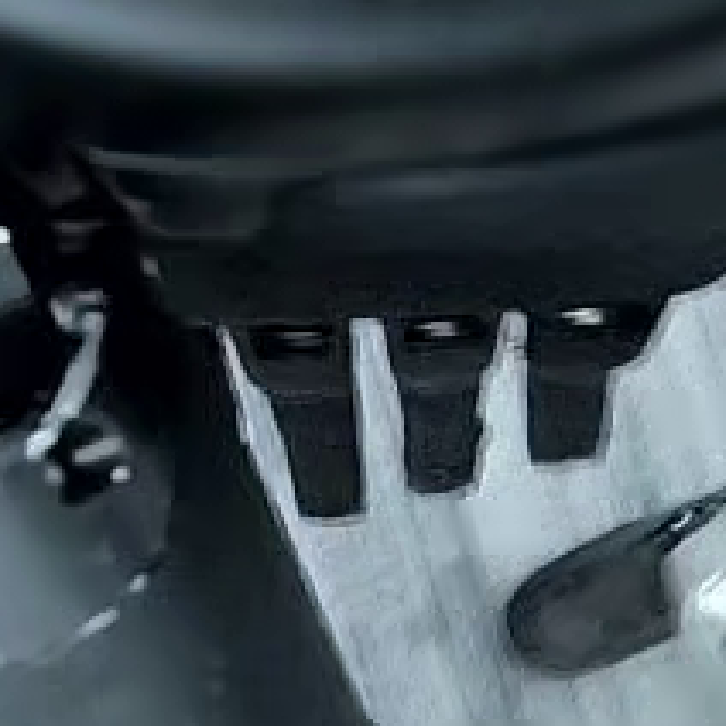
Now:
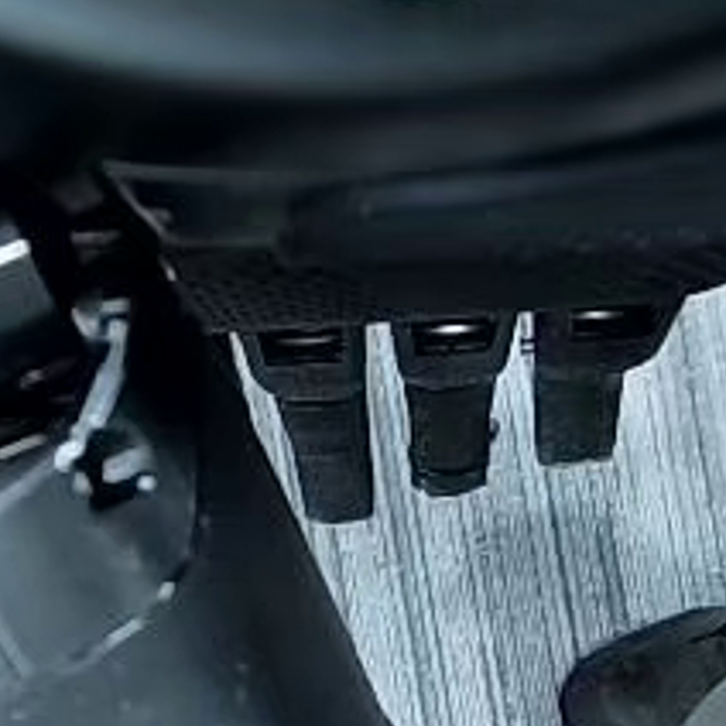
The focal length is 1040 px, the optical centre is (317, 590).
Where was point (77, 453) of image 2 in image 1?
moved
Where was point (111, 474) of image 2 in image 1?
moved
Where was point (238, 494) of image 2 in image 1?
on the gripper
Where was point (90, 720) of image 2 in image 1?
moved
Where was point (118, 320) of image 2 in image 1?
on the gripper
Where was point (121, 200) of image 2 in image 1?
on the gripper
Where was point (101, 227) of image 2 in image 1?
on the gripper
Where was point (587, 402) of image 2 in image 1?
on the gripper
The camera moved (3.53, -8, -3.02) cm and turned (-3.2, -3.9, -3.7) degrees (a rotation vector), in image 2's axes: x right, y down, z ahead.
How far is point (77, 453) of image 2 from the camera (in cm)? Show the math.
In image 1: it moved, so can't triangulate
Depth ≈ 5.9 cm
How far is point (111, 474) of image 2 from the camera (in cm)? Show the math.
In image 1: it moved, so can't triangulate
Depth ≈ 6.0 cm
